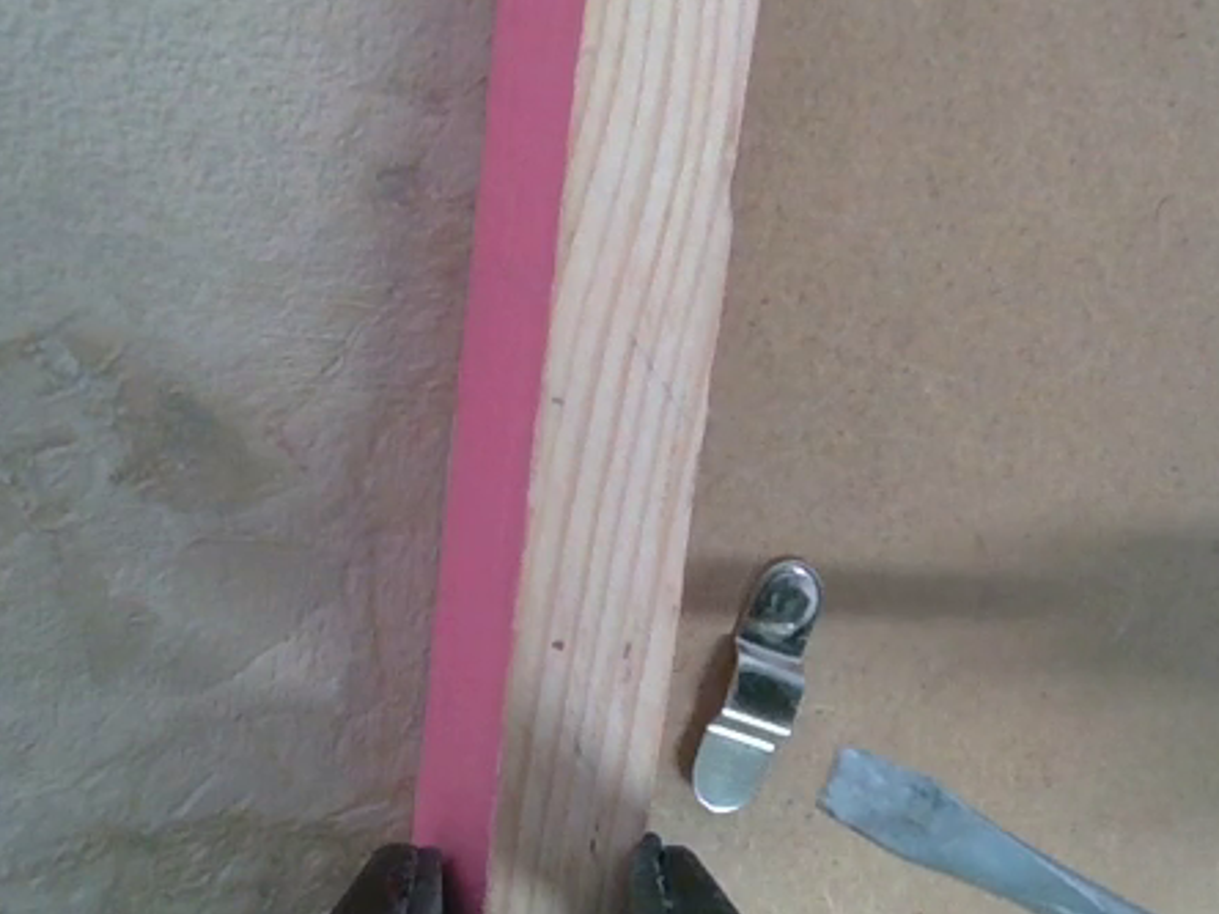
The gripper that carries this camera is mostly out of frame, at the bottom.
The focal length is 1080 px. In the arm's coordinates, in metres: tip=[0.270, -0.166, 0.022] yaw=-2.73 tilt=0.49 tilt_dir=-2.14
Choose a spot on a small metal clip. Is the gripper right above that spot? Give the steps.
Small metal clip: pixel (767, 690)
Going straight down, the gripper lands at: (537, 907)
Offset right in the image ≈ 0.022 m
Offset up in the image ≈ 0.018 m
Image right, in the arm's axes = (cos(yaw), sin(yaw)) = (cos(-2.73), sin(-2.73)) = (-0.916, -0.400)
Image up, in the arm's axes = (-sin(yaw), cos(yaw)) = (0.400, -0.916)
Move = offset right · image right + offset up · image up = 0.022 · (-0.916, -0.400) + 0.018 · (0.400, -0.916) = (-0.013, -0.025) m
New position = tip + move = (0.270, -0.166) + (-0.013, -0.025) = (0.257, -0.191) m
Length of the move = √((-0.013)² + (-0.025)²) = 0.028 m
Lined up (within 0.02 m)? 0.028 ≥ 0.02, so no
